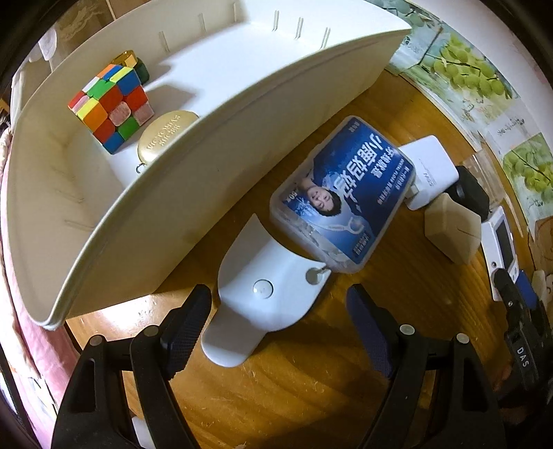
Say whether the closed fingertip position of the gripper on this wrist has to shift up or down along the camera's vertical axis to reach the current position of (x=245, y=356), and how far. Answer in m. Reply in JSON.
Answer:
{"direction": "down", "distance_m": 0.034}

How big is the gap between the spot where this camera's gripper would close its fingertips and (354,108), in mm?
163

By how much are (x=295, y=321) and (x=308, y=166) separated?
0.265 ft

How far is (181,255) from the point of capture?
0.112 meters

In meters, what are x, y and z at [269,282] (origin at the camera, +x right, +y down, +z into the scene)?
(-0.004, 0.027, 0.107)

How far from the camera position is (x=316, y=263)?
0.364ft

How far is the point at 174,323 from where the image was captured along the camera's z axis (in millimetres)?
75

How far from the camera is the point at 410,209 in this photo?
5.50 inches

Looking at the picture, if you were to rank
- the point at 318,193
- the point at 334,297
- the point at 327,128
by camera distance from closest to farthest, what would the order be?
the point at 318,193 < the point at 334,297 < the point at 327,128

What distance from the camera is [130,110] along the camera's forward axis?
121 mm

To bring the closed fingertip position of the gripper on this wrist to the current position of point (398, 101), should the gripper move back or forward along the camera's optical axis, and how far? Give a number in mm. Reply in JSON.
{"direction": "forward", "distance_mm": 39}

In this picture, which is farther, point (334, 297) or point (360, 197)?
point (334, 297)

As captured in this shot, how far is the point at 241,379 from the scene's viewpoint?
0.111 metres

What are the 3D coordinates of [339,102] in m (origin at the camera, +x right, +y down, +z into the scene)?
(0.046, -0.095, 0.132)

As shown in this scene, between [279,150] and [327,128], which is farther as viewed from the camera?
[327,128]

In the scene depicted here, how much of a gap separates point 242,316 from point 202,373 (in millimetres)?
58

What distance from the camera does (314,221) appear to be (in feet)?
0.329

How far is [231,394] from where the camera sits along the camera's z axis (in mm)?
108

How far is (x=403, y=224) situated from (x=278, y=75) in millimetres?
134

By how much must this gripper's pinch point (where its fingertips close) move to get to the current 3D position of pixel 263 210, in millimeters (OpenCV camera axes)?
(-9, -47, 2)

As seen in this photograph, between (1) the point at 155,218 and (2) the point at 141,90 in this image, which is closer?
(1) the point at 155,218

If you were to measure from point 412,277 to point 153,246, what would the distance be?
161mm

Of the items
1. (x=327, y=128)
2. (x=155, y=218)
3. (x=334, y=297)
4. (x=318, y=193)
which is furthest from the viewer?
(x=327, y=128)

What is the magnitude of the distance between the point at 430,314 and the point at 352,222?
11.1cm

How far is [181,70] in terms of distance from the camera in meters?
0.160

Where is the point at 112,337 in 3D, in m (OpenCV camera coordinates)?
(-0.122, 0.079, 0.107)

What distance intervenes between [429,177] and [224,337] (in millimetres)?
168
